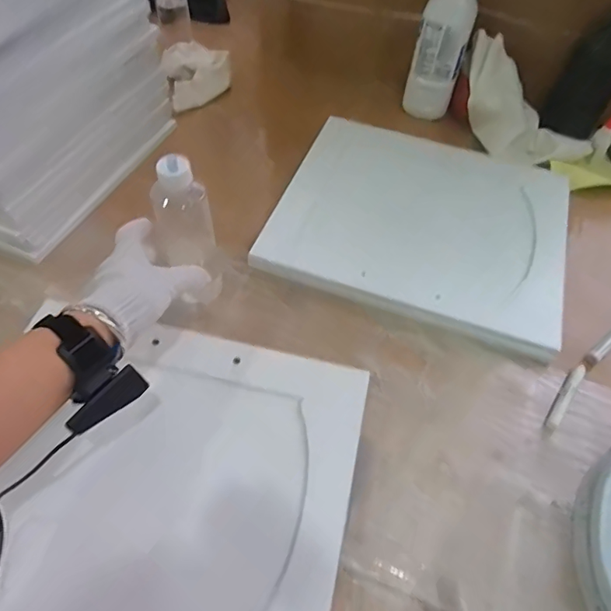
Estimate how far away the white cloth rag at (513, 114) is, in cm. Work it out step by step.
Opposite edges: (476, 32), (581, 158)
True size ≈ 26.8 cm
Size in the image = sqrt((581 - 476)^2 + (158 - 32)^2) = 164 px
Focal length ≈ 470 px
Distance = focal length * true size / size in the image = 470 * 26.8 / 164 = 76.8 cm
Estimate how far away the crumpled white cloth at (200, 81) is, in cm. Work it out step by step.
Opposite edges: (194, 40), (194, 108)
True size ≈ 12.3 cm
Size in the image = 108 - 40 = 68 px
Distance = focal length * true size / size in the image = 470 * 12.3 / 68 = 85.0 cm
